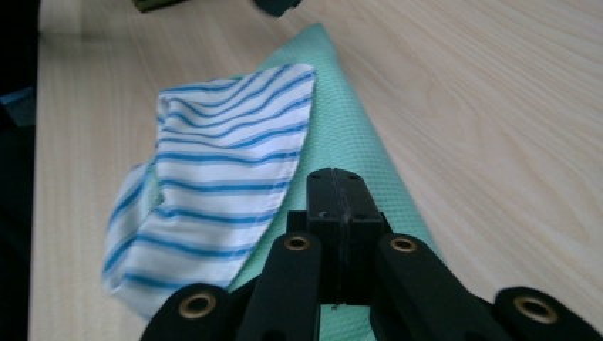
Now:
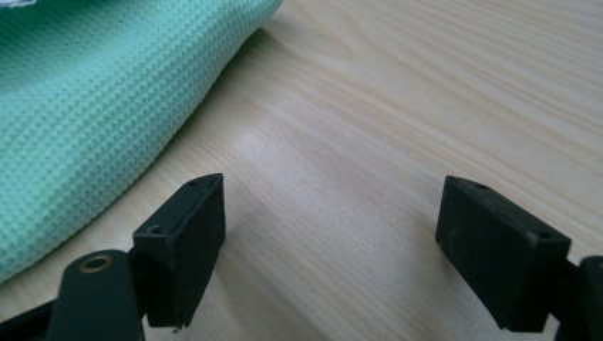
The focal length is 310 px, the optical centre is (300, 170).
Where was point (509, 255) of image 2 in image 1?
on the gripper
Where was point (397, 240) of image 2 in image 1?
out of view
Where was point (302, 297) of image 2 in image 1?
out of view
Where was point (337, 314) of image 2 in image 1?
out of view
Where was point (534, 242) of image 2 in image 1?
on the gripper
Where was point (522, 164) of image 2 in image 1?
out of view
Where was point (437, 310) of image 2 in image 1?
out of view
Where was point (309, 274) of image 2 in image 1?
out of view
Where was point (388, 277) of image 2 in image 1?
out of view
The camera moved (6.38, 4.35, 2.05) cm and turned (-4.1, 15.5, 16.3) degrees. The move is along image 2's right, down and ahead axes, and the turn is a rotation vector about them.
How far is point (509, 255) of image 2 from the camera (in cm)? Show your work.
Match in image 1: it moves with the camera, so can't triangulate
Depth ≈ 6.4 cm
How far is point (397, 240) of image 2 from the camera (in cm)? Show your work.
Match in image 1: out of view, so can't triangulate
Depth ≈ 10.5 cm
